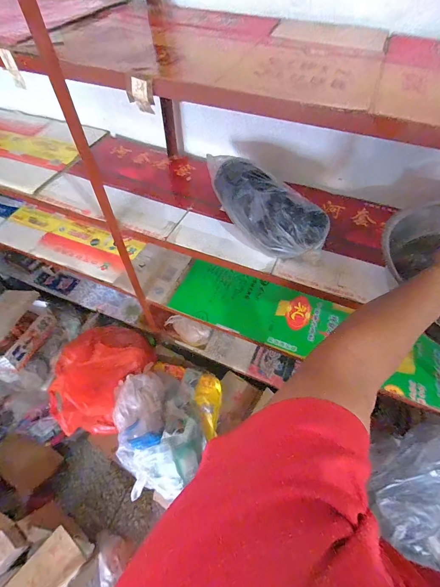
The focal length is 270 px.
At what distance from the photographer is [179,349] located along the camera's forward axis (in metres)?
1.098

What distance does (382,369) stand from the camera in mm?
301

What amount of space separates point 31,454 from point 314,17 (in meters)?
1.635

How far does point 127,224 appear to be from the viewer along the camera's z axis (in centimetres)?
62.5

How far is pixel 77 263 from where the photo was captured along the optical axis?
3.080ft

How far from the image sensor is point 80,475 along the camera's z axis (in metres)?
1.168

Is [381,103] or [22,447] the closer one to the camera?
[381,103]

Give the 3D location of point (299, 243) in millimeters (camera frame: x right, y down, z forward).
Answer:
(148, -93, 512)

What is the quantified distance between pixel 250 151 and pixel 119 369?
0.817m

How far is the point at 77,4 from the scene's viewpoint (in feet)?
1.702

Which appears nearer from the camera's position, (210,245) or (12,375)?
(210,245)

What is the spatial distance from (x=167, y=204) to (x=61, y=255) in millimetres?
521

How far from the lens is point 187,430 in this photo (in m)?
0.868

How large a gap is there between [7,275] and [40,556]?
1156mm

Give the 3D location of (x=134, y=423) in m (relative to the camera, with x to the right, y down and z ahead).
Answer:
(-0.250, 0.380, 0.798)

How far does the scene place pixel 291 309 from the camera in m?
0.854

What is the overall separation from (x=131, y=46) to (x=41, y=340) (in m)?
1.007

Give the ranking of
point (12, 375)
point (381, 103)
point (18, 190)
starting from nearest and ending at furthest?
point (381, 103) < point (18, 190) < point (12, 375)

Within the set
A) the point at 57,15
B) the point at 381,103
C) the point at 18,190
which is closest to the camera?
the point at 381,103

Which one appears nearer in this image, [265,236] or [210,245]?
[265,236]

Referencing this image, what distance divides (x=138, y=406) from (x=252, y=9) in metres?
1.030

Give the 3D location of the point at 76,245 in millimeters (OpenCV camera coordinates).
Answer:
(-527, -177, 1003)

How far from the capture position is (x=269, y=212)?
20.20 inches
